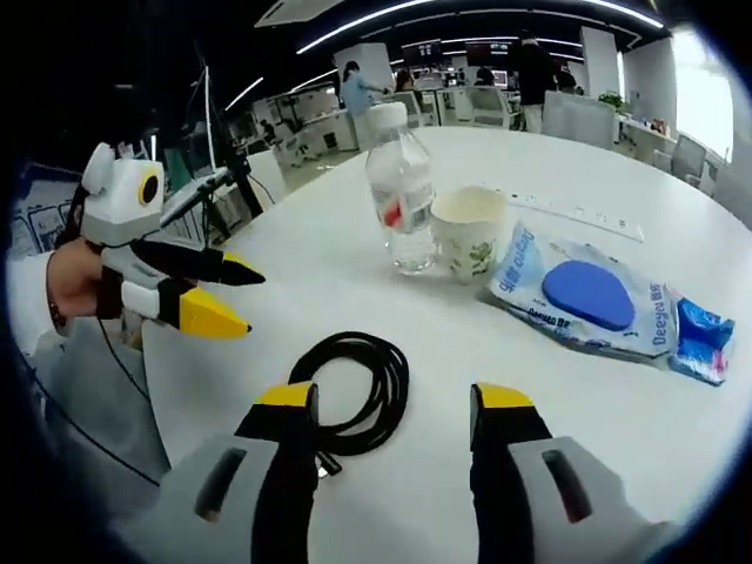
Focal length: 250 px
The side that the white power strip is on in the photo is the right.
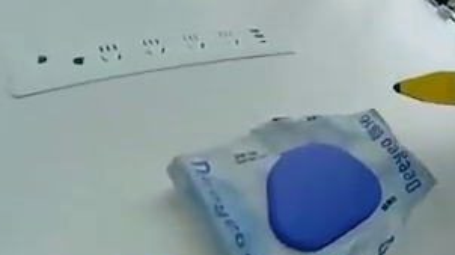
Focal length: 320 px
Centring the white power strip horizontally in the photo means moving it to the right.
